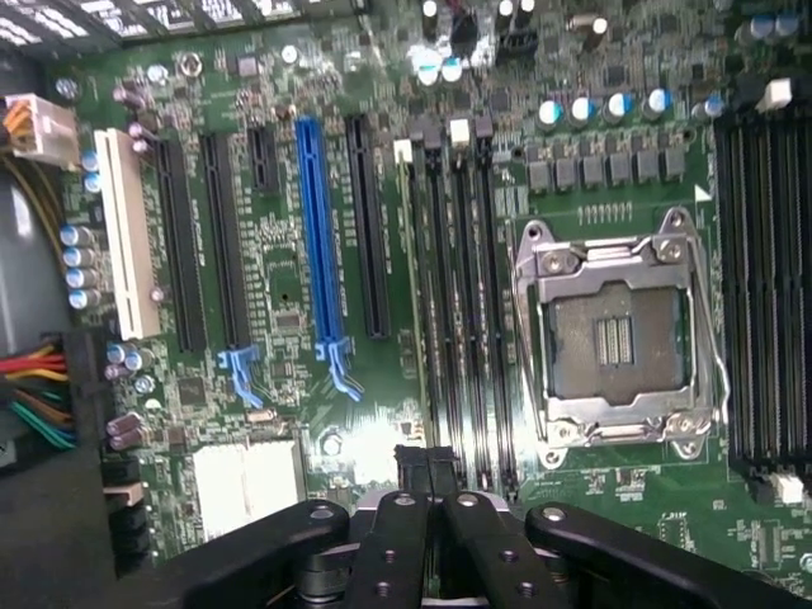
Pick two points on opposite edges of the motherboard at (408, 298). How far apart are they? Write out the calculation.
True size ≈ 28.5 cm
Edges: (70, 298), (758, 298)
Size in the image = 758 − 70 = 688 px
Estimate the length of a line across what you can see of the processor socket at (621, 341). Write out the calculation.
True size ≈ 8.3 cm
Edges: (610, 240), (632, 442)
Size in the image = √((632 − 610)² + (442 − 240)²) = 203 px
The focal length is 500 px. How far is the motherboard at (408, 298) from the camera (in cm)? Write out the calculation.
Distance = focal length × true size / size in the image = 500 × 28.5 / 688 = 20.7 cm
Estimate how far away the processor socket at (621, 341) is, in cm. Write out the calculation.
Distance = focal length × true size / size in the image = 500 × 8.3 / 203 = 20.4 cm
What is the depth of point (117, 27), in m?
0.20
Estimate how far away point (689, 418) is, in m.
0.20
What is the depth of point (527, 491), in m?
0.21
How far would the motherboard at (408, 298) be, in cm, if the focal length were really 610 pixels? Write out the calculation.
Distance = focal length × true size / size in the image = 610 × 28.5 / 688 = 25.3 cm
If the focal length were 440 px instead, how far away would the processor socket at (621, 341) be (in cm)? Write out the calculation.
Distance = focal length × true size / size in the image = 440 × 8.3 / 203 = 18.0 cm
